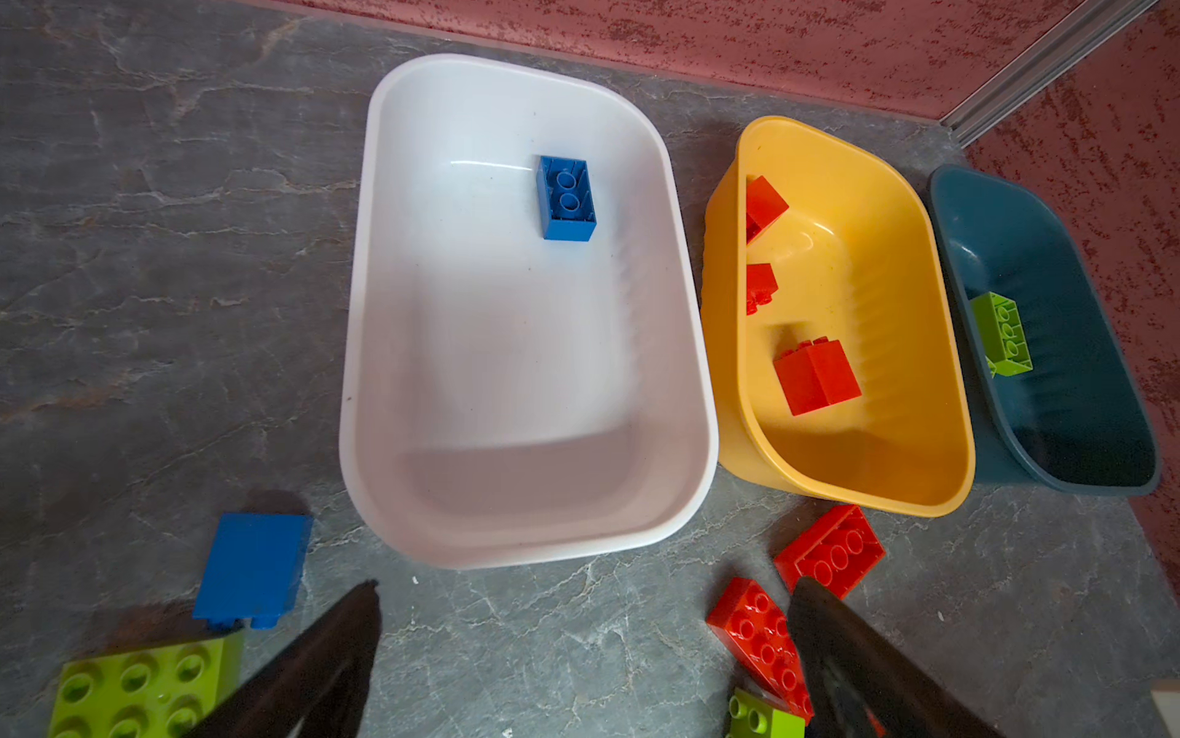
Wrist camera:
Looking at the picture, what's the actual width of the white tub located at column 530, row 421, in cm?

16.2 cm.

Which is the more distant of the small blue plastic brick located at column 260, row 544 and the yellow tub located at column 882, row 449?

The yellow tub.

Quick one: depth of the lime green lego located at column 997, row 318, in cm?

36.9 cm.

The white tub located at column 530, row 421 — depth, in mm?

241 mm.

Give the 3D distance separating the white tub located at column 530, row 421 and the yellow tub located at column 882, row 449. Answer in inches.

9.7 in.

